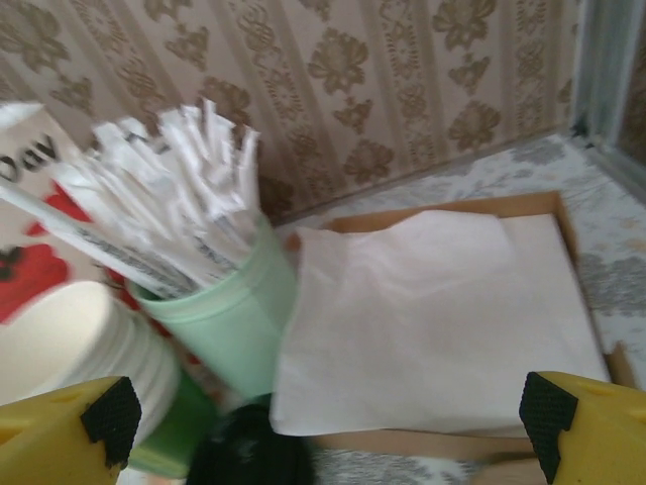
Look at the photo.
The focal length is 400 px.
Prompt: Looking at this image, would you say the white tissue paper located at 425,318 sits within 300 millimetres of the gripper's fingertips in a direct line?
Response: Yep.

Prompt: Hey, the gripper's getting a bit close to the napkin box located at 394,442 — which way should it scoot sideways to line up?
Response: Right.

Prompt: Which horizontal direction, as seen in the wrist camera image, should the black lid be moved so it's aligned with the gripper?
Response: Right.

